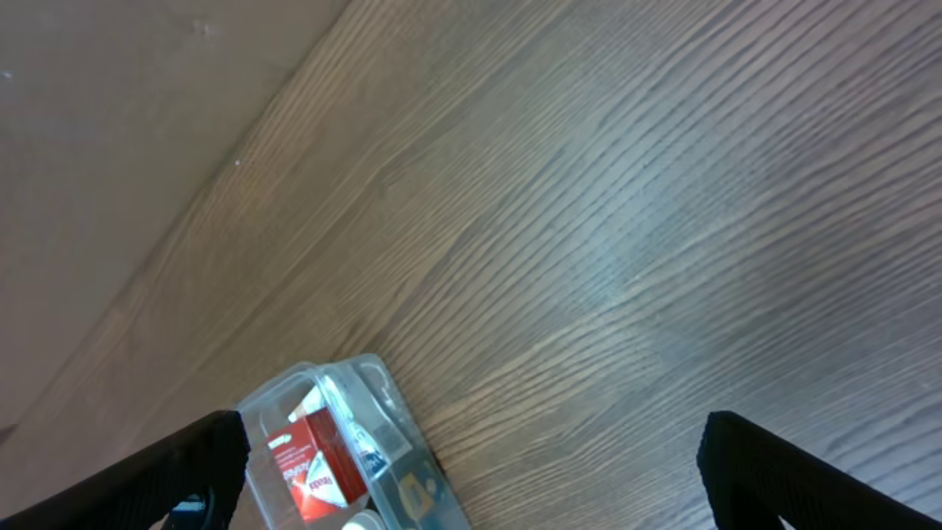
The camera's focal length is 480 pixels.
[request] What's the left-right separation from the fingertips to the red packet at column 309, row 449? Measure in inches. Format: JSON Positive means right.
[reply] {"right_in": -5.6}
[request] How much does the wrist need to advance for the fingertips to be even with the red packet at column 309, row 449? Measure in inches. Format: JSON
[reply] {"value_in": 9.7}
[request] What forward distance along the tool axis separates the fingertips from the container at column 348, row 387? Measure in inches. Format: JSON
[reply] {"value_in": 11.4}
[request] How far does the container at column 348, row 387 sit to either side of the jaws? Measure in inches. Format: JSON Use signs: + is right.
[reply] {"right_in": -4.5}
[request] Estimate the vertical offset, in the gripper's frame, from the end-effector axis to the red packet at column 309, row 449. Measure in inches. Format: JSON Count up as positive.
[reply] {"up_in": -10.2}
